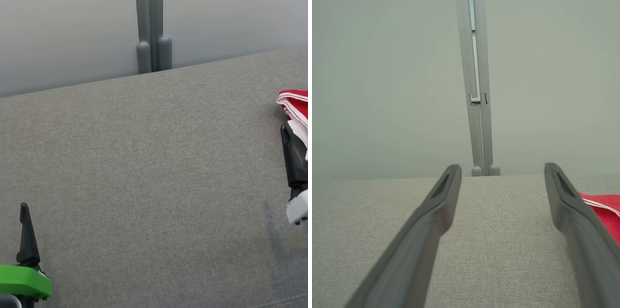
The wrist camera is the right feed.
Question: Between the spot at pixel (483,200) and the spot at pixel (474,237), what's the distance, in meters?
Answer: 0.090 m

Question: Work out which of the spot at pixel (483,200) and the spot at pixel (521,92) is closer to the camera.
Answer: the spot at pixel (483,200)

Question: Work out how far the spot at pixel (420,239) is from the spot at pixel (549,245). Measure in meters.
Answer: 0.257 m

